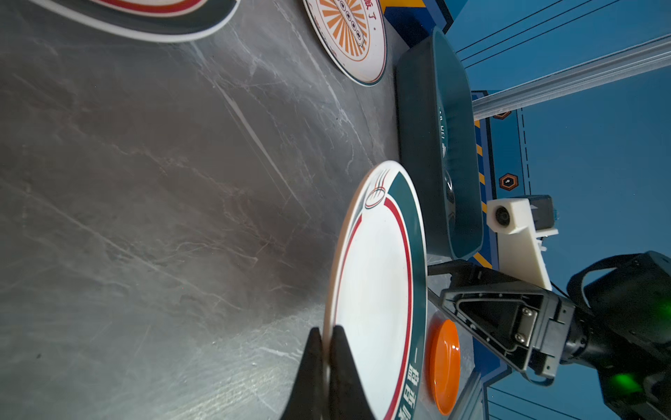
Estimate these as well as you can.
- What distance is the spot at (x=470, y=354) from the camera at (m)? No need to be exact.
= 0.63
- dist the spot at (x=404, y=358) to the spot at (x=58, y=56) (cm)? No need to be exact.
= 28
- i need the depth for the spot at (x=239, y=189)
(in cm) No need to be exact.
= 19
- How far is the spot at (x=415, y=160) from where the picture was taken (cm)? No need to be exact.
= 37
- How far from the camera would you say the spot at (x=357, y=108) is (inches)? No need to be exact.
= 13
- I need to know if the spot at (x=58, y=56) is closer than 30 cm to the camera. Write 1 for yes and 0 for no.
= 1
